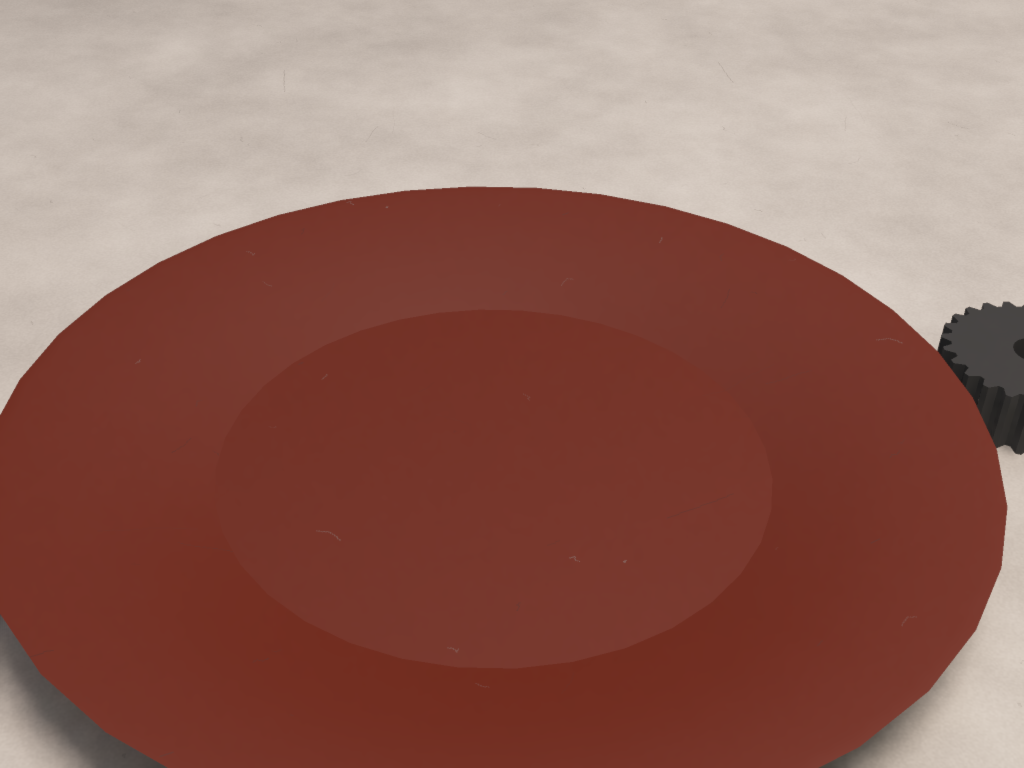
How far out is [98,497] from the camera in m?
0.297

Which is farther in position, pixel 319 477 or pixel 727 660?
pixel 319 477

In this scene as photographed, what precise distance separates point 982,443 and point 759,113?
23.0cm

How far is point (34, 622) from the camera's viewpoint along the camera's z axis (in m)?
0.258

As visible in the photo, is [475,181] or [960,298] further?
[475,181]

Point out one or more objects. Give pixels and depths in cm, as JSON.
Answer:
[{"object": "plate", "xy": [494, 495], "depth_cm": 31.2}]

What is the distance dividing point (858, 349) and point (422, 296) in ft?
0.411

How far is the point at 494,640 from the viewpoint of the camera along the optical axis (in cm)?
27.4

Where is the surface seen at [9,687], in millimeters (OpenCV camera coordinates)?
(-104, 63, 267)

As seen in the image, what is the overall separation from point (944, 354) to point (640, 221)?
0.336ft

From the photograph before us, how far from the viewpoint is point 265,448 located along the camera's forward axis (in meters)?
0.325

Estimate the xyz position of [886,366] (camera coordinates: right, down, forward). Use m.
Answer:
(0.098, -0.005, 0.339)

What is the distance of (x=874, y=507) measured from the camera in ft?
0.981

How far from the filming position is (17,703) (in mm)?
264

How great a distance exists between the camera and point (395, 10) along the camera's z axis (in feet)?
1.937

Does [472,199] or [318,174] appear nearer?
[472,199]

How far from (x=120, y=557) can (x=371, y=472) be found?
0.065 meters

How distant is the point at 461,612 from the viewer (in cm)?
28.0
